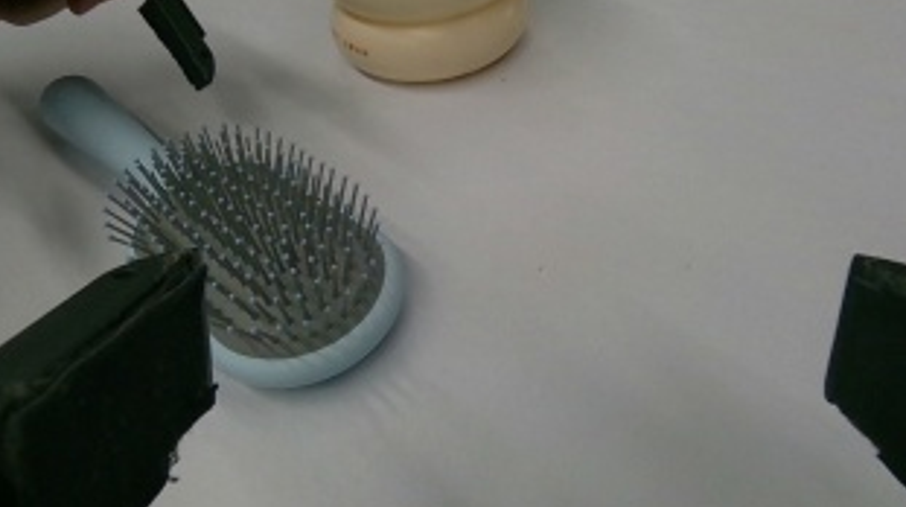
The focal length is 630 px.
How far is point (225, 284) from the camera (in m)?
0.193
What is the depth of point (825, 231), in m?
0.223
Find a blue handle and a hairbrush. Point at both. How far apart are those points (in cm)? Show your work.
Blue handle: at (88, 118), depth ≈ 28.1 cm
Hairbrush: at (225, 193), depth ≈ 21.8 cm
Offset in the image plane ≈ 9.2 cm
Depth offset = 28.1 − 21.8 = 6.3 cm
Total distance = √(offset in the image plane² + depth offset²) = √(9.2² + 6.3²) = 11.2 cm
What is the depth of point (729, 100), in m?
0.282
